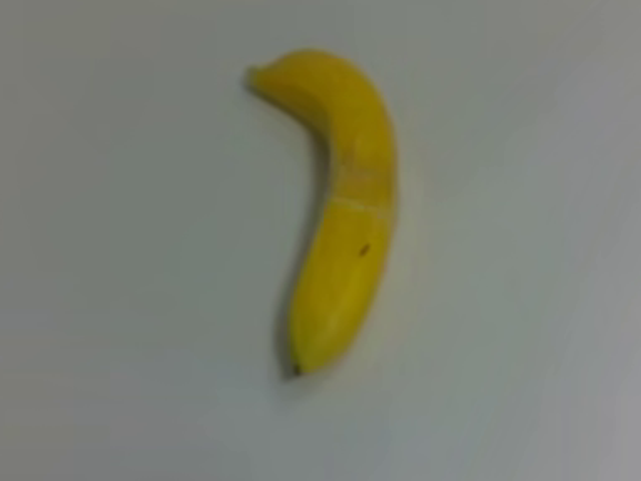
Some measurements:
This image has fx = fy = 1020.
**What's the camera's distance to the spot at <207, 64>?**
53.4 cm

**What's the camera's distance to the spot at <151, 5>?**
56.1 cm

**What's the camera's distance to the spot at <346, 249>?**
43.5 cm

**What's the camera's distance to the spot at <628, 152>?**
48.9 cm

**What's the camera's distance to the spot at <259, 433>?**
41.2 cm

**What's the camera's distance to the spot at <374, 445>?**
40.7 cm

